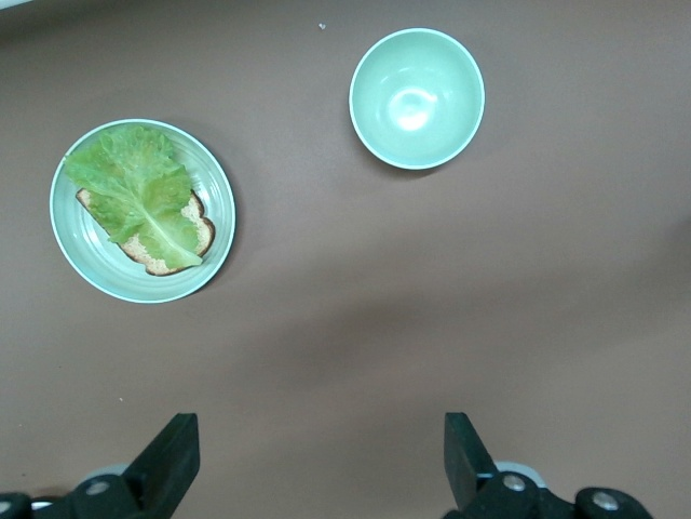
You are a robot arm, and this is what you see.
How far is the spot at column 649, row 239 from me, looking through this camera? I'd estimate 0.494 m.
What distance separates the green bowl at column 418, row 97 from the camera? Roughly 0.452 m.
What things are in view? Plate, bread, lettuce leaf, empty bowl, gripper fingers
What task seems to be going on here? A sandwich seems to be being put together.
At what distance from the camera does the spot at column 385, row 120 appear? It's roughly 0.454 m from the lens.
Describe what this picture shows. Seen from above, a pale green plate holding bread topped with a lettuce leaf sits near an empty pale green bowl on a plain brownish-grey surface, with two black gripper fingers at the bottom edge.
